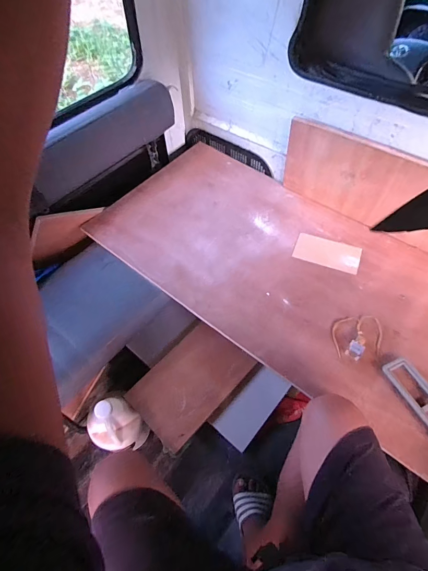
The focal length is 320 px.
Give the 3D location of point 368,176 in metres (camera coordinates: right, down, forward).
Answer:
(0.413, -0.290, 0.857)

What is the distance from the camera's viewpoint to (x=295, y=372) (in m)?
0.722

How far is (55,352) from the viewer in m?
0.715

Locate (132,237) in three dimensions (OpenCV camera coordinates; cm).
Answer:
(-23.9, -14.0, 94.0)

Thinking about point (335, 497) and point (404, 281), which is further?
point (404, 281)

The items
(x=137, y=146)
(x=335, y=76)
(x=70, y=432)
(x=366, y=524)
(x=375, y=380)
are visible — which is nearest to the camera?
(x=366, y=524)

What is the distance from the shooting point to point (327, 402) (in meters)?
0.606

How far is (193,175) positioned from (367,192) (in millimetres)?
547

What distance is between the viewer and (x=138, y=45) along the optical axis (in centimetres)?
88.1

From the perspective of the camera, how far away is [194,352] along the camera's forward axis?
0.847 meters

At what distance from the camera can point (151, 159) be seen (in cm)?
111.5

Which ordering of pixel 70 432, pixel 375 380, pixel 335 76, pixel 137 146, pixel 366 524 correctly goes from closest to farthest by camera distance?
1. pixel 366 524
2. pixel 375 380
3. pixel 335 76
4. pixel 70 432
5. pixel 137 146

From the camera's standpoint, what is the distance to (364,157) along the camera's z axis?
32.59 inches

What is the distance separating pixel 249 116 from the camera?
3.288 ft

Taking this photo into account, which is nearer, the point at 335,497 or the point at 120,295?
the point at 335,497

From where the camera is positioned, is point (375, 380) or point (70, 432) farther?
point (70, 432)

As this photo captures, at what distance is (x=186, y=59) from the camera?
966 mm

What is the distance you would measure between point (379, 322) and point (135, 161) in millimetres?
880

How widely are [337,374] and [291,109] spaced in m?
0.723

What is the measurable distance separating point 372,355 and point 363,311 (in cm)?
12.2

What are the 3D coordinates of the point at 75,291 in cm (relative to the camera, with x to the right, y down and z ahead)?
(-36.0, 1.6, 83.4)

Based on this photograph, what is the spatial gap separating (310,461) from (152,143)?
1.022m

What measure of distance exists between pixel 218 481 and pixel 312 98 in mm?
1042
